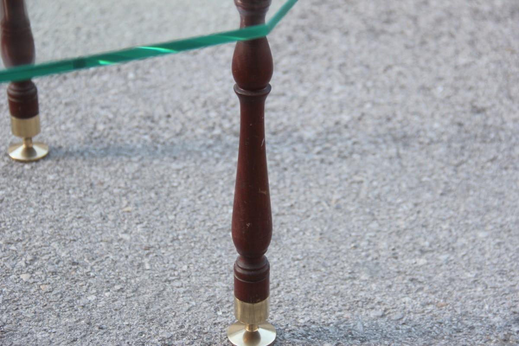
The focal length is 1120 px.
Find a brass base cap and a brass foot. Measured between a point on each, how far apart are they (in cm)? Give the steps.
Brass base cap: at (28, 152), depth: about 117.0 cm
Brass foot: at (27, 143), depth: about 116.8 cm
Gap in the image plane: about 0.9 cm
Depth gap = 117.0 - 116.8 = 0.2 cm
Straight-line distance = sqrt(gap in the image plane^2 + depth gap^2) = sqrt(0.9^2 + 0.2^2) = 0.9 cm
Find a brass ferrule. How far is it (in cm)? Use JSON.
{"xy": [251, 311], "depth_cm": 92.9}
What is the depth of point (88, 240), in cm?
106.6
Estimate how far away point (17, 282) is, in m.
1.014
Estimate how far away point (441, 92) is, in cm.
130.7
